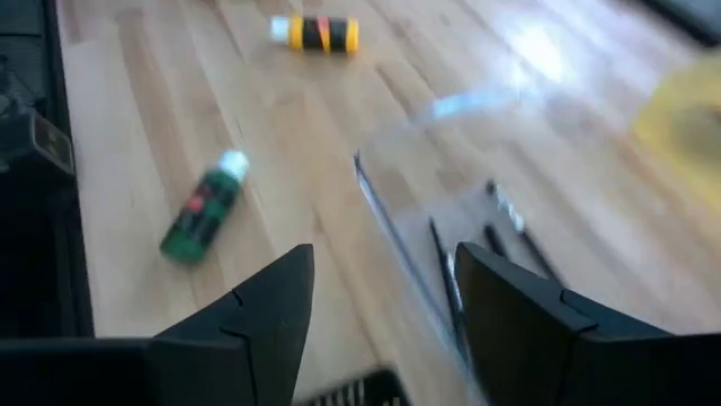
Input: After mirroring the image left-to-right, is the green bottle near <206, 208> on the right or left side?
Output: right
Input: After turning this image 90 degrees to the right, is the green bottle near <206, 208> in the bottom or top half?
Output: top
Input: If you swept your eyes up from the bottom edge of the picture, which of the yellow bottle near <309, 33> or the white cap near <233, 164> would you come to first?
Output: the white cap
